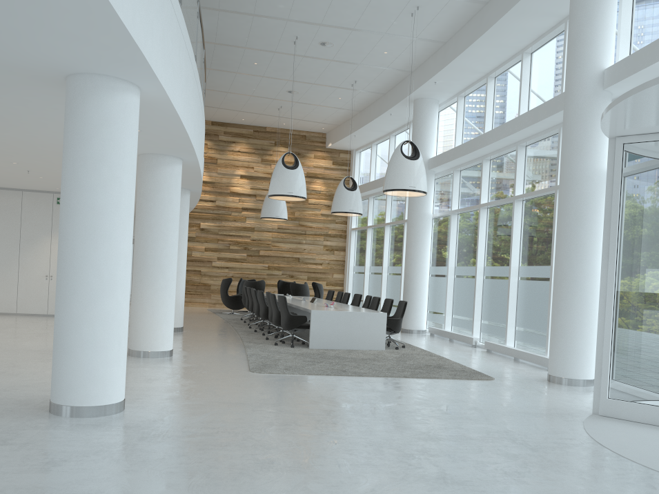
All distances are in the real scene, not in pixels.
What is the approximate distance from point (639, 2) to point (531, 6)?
1.89 meters

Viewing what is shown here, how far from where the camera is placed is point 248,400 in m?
6.58

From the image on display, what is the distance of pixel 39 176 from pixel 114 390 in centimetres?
849

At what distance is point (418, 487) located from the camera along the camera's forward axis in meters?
4.07

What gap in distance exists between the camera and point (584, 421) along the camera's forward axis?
21.0ft

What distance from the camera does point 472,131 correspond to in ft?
49.1

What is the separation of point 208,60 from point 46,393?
11.4 metres

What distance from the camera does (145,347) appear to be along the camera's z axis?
9.25m

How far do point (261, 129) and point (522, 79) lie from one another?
12114 mm

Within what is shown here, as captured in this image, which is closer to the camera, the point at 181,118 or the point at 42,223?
the point at 181,118

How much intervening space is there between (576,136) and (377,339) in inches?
201

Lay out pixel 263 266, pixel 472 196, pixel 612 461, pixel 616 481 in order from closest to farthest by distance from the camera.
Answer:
pixel 616 481
pixel 612 461
pixel 472 196
pixel 263 266

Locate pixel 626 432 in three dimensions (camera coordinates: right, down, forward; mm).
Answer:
(2974, 1851, 5984)

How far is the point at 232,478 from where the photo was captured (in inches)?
160

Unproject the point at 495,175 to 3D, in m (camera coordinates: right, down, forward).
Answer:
(3.67, -1.58, 13.64)

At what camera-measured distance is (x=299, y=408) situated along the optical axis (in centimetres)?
634

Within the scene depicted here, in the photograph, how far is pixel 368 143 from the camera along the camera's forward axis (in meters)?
22.0

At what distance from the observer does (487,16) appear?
11.7 m

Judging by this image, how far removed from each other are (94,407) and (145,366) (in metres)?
2.97

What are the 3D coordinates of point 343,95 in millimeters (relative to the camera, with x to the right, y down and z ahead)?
(428, -4436, 18261)

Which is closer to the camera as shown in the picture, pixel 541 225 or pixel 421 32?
pixel 541 225

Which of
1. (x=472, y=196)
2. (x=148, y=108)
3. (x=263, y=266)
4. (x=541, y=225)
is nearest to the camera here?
(x=148, y=108)

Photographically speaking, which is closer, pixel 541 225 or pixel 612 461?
pixel 612 461
